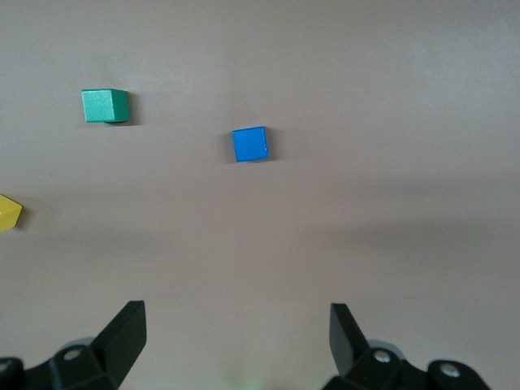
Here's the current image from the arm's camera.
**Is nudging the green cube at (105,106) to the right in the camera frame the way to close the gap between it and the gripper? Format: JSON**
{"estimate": "yes"}

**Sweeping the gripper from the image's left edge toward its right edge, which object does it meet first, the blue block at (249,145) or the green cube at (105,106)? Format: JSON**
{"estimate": "the green cube"}

